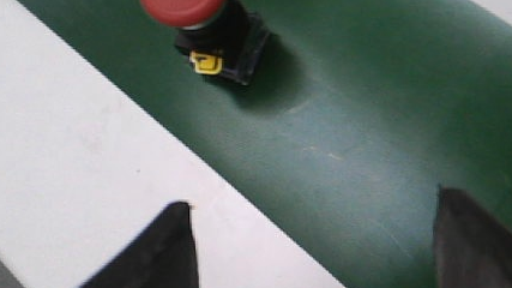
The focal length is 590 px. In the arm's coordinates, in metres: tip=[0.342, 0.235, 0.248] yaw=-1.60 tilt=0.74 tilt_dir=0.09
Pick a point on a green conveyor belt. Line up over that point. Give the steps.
Green conveyor belt: pixel (391, 90)
Going straight down, the gripper lands at: (363, 280)
Offset right in the image ~ 0.019 m
Offset up in the image ~ 0.086 m
Image right, in the arm's axes = (cos(yaw), sin(yaw)) = (cos(-1.60), sin(-1.60)) = (-0.029, -1.000)
Image up, in the arm's axes = (-sin(yaw), cos(yaw)) = (1.000, -0.029)
Move = offset right * image right + offset up * image up = 0.019 * (-0.029, -1.000) + 0.086 * (1.000, -0.029) = (0.085, -0.021) m
Goal = tip + move = (0.342, 0.235) + (0.085, -0.021) = (0.427, 0.214) m
Length of the move = sqrt(0.085**2 + (-0.021)**2) = 0.088 m
Lined up before moving (within 0.02 m)? 0.088 >= 0.02, so no
